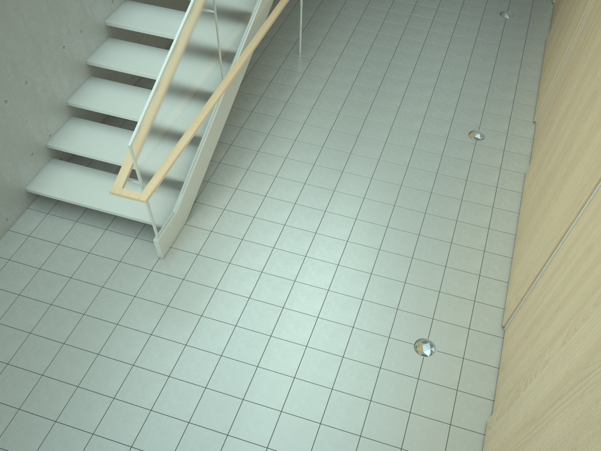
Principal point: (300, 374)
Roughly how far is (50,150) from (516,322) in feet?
15.6

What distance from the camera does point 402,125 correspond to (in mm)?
5787

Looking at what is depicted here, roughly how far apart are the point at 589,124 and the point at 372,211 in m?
2.02

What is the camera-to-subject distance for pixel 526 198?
496 cm

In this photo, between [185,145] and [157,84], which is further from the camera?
[185,145]

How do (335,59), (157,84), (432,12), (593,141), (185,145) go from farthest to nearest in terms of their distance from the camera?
1. (432,12)
2. (335,59)
3. (185,145)
4. (157,84)
5. (593,141)

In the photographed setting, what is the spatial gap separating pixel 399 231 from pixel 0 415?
3.89 m

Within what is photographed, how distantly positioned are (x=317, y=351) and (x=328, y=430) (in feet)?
2.38

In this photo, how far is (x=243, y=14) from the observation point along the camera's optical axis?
4.88 metres

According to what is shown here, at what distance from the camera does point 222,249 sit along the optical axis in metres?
4.76

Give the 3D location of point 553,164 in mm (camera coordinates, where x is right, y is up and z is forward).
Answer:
(2163, 1794, 4259)

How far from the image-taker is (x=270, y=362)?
4.16 m

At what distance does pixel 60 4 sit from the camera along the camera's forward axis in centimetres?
465

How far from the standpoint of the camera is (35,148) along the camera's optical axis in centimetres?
486

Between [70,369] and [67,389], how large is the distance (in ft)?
0.62

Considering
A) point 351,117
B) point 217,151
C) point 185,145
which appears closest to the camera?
point 185,145

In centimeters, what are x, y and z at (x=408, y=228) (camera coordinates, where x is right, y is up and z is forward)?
(107, 146, 497)

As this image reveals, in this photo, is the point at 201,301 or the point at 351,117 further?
the point at 351,117

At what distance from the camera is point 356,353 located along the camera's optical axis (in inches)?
166

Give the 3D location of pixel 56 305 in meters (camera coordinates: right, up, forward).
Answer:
(-2.15, 0.61, 4.39)

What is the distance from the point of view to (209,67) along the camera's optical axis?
14.8 ft

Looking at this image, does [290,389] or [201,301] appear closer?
[290,389]

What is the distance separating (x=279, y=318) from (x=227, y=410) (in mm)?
982
